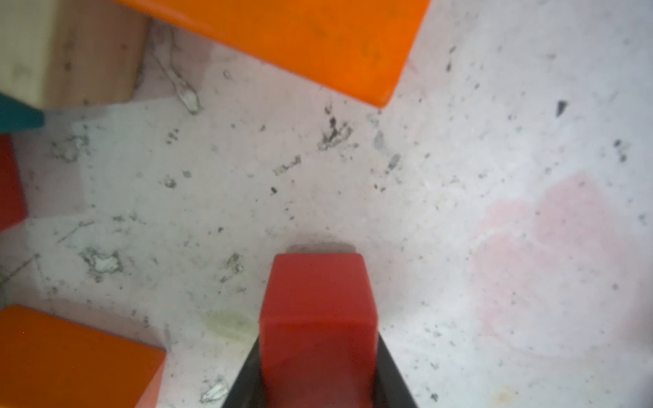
[request] Need depth of the spot at <16, 364> from the camera.
[reply] 9.2 cm
[request] The spot at <16, 364> to the spot at <397, 391>, how far?
[reply] 11.6 cm
[request] What distance separates the spot at <415, 246> from the camera?
[reply] 9.7 cm
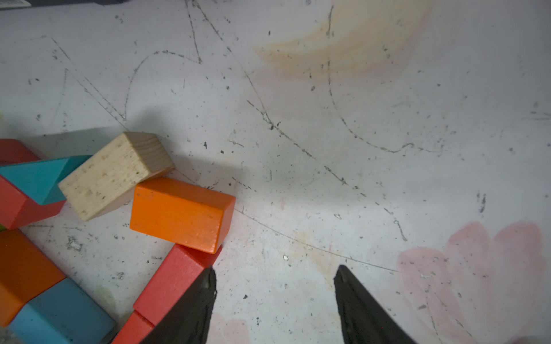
[request] Need depth of the spot at <362, 27> from the camera.
[reply] 13.1 cm
[request] The spot at <380, 292> to the spot at <336, 74>, how far?
[reply] 15.8 cm
[request] What distance separates the spot at <380, 292> from the camera?
[reply] 15.2 cm
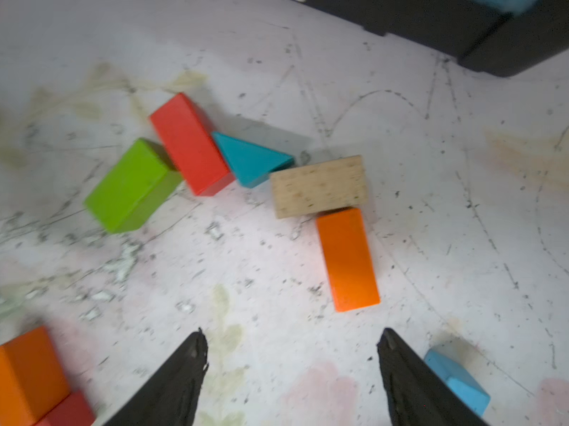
[request] Need depth of the spot at <362, 207> from the camera.
[reply] 18.0 cm
[request] The spot at <250, 91> to the spot at <390, 135>, how far?
[reply] 11.0 cm
[request] What distance separates the spot at <250, 91> from the camera?
[reply] 18.3 cm
